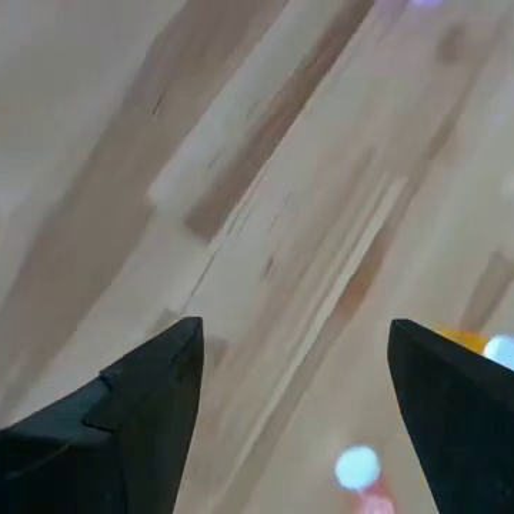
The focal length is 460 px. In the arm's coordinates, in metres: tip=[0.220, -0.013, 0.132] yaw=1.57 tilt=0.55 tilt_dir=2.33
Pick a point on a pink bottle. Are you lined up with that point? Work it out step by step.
Pink bottle: at (360, 477)
Going straight down, the gripper lands at: (168, 302)
Error right in the picture ≈ 0.126 m
Error up in the picture ≈ -0.118 m
Picture right, in the arm's axes = (cos(yaw), sin(yaw)) = (cos(1.57), sin(1.57)) = (0.001, 1.000)
Picture up, in the arm's axes = (-sin(yaw), cos(yaw)) = (-1.000, 0.001)
Move = error right × picture right + error up × picture up = 0.126 × (0.001, 1.000) + (-0.118) × (-1.000, 0.001) = (0.118, 0.126) m
Goal = tip + move = (0.220, -0.013) + (0.118, 0.126) = (0.338, 0.113) m
Length of the move = √(0.118² + 0.126²) = 0.173 m
Lined up (within 0.02 m)? 0.173 ≥ 0.02, so no
